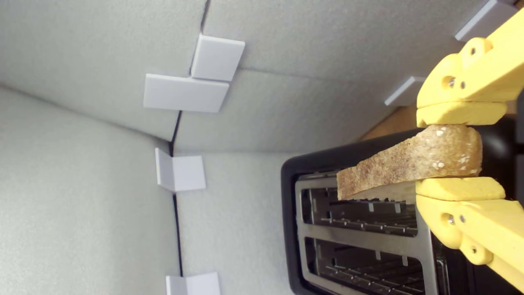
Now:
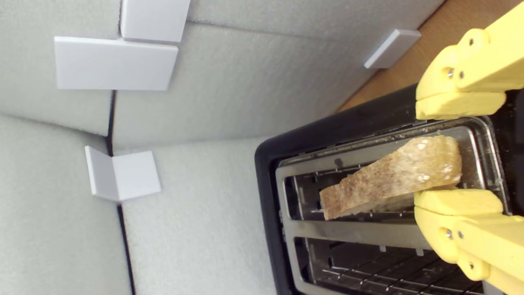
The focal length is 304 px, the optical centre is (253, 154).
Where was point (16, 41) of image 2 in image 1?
[121, 76]
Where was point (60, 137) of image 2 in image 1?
[140, 141]
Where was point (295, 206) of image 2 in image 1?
[308, 213]
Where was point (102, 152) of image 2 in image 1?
[166, 153]
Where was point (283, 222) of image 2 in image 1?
[298, 224]
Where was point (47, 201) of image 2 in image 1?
[129, 186]
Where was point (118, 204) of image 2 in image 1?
[174, 194]
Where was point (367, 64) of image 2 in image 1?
[386, 102]
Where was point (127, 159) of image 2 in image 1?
[183, 160]
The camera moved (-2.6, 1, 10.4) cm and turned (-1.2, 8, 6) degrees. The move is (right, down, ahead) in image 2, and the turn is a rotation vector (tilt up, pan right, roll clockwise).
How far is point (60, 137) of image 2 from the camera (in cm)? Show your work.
Same point in image 1: (140, 141)
Lens distortion: small
Without the rotation = (140, 141) rotated by (1.2, -8, -6) degrees = (87, 149)
Parallax in x = 87 - 60 = 27 px
Pixels from centre = 87 - 253 = -166 px
Depth = (focal length × move right - pixels from centre × move ahead) / parallax = (304 × (-2.6) - (-166) × 10.4) / 27 = (-790.4 - (-1726.4)) / 27 = 936 / 27 = 34.7 cm
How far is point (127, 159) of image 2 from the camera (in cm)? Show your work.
Same point in image 1: (183, 160)
Lens distortion: small
Without the rotation = (183, 160) rotated by (1.2, -8, -6) degrees = (137, 164)
Parallax in x = 137 - 127 = 10 px
Pixels from centre = 137 - 253 = -116 px
Depth = (focal length × move right - pixels from centre × move ahead) / parallax = (304 × (-2.6) - (-116) × 10.4) / 10 = (-790.4 - (-1206.4)) / 10 = 416 / 10 = 41.6 cm
